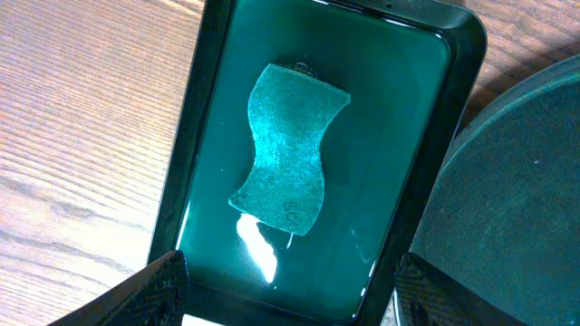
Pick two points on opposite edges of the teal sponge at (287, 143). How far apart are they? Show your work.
Real size ≈ 12.1 cm
Edge pixels: (266, 224), (306, 75)
Size in pixels = √((306 − 266)² + (224 − 75)²) = 154 px
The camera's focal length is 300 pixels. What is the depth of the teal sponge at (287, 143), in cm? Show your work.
Depth = focal length × real size / size in pixels = 300 × 12.1 / 154 = 23.6 cm
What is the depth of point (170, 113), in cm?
25.0
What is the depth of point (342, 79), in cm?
23.7
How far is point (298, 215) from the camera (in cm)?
23.5
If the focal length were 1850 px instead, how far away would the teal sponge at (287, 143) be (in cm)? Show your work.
Depth = focal length × real size / size in pixels = 1850 × 12.1 / 154 = 145.4 cm
